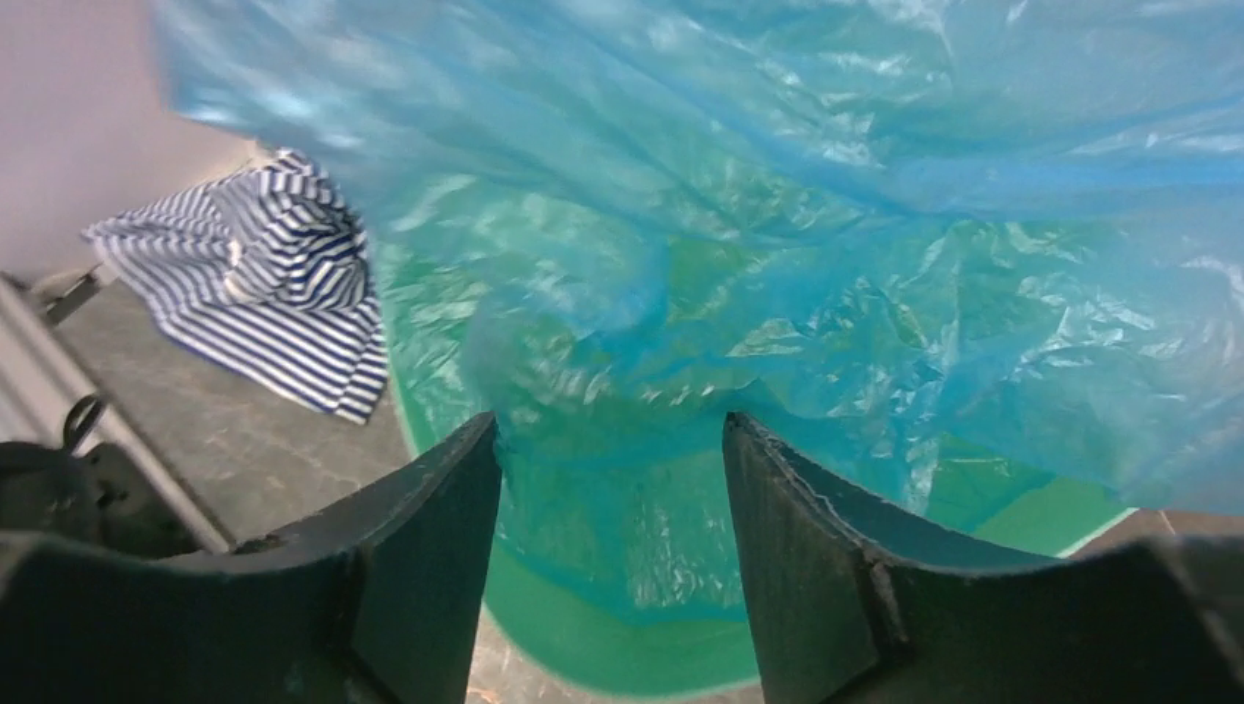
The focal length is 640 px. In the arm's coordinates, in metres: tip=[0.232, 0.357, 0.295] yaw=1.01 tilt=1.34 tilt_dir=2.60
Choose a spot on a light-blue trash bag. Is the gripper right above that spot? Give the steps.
Light-blue trash bag: pixel (853, 219)
Where the gripper would land: (612, 425)
Error right in the picture ≈ 0.055 m
Error up in the picture ≈ 0.037 m
Picture right, in the arm's axes = (cos(yaw), sin(yaw)) = (cos(1.01), sin(1.01)) = (0.532, 0.847)
Picture up, in the arm's axes = (-sin(yaw), cos(yaw)) = (-0.847, 0.532)
Move = error right × picture right + error up × picture up = 0.055 × (0.532, 0.847) + 0.037 × (-0.847, 0.532) = (-0.002, 0.066) m
New position = tip + move = (0.232, 0.357) + (-0.002, 0.066) = (0.230, 0.423) m
Length of the move = √((-0.002)² + 0.066²) = 0.066 m
Lined up (within 0.02 m)? 0.066 ≥ 0.02, so no
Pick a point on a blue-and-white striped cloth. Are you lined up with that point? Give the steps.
Blue-and-white striped cloth: pixel (239, 257)
Where the gripper would land: (612, 425)
Error right in the picture ≈ -0.282 m
Error up in the picture ≈ 0.206 m
Picture right, in the arm's axes = (cos(yaw), sin(yaw)) = (cos(1.01), sin(1.01)) = (0.532, 0.847)
Picture up, in the arm's axes = (-sin(yaw), cos(yaw)) = (-0.847, 0.532)
Move = error right × picture right + error up × picture up = -0.282 × (0.532, 0.847) + 0.206 × (-0.847, 0.532) = (-0.325, -0.129) m
New position = tip + move = (0.232, 0.357) + (-0.325, -0.129) = (-0.093, 0.228) m
Length of the move = √((-0.325)² + (-0.129)²) = 0.350 m
Lined up (within 0.02 m)? 0.350 ≥ 0.02, so no
